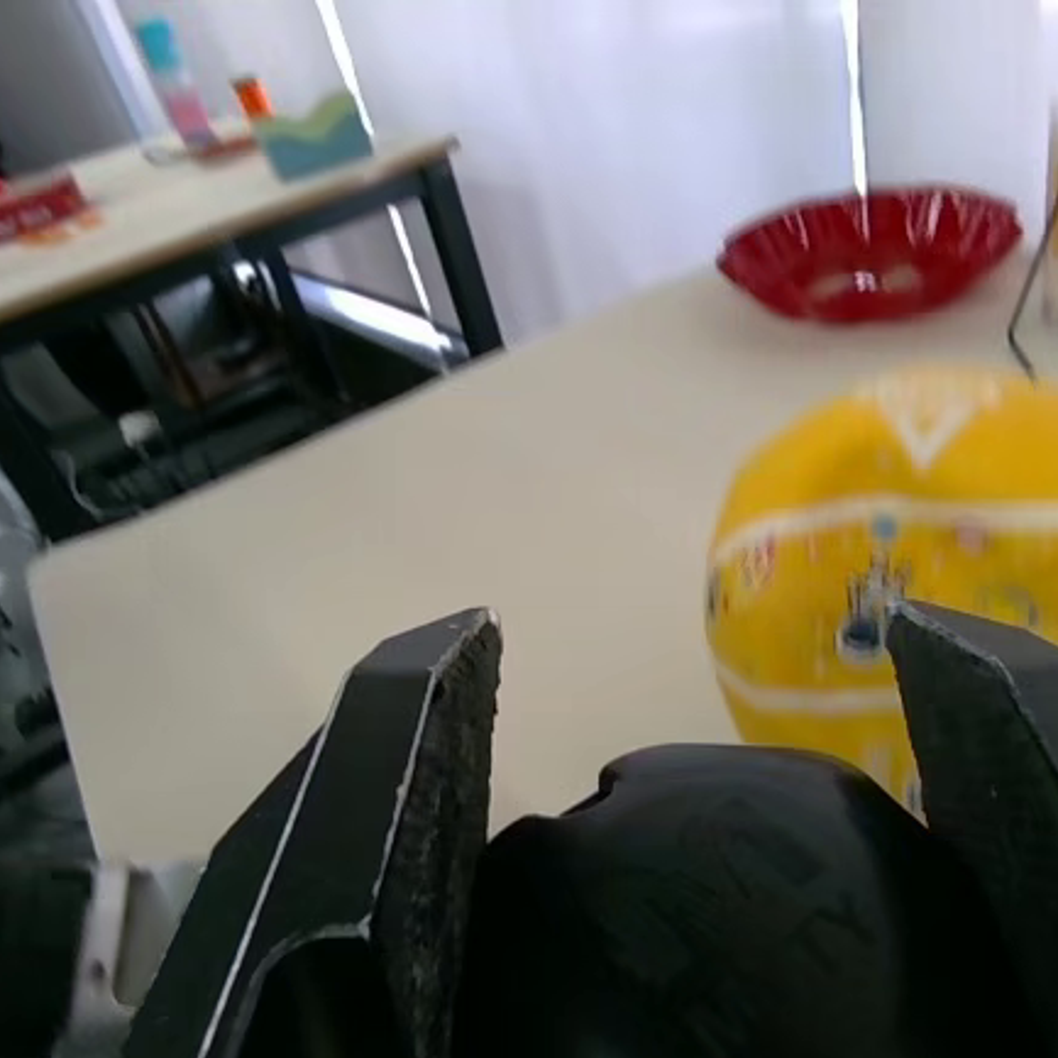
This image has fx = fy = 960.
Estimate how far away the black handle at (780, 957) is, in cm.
7.2
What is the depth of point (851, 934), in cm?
6.7
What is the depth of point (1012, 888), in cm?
6.9
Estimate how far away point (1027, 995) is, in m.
0.07
